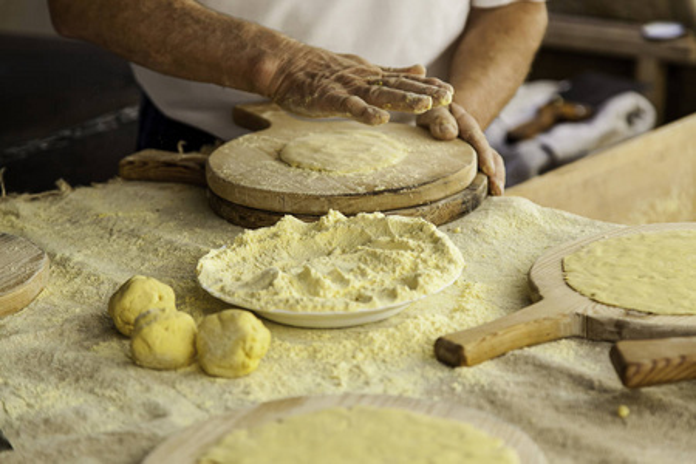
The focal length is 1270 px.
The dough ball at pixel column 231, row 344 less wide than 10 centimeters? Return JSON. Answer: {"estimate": true}
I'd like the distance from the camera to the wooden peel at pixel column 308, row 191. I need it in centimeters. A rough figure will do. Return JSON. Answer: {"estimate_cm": 131}
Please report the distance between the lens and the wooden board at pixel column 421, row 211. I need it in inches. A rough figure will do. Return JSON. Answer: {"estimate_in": 52}
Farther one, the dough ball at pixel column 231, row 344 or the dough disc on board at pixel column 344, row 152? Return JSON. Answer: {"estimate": "dough disc on board"}
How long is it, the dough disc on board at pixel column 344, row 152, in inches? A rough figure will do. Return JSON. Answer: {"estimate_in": 5}
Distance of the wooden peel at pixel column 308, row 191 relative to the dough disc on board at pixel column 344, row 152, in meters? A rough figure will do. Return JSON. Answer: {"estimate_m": 0.10}
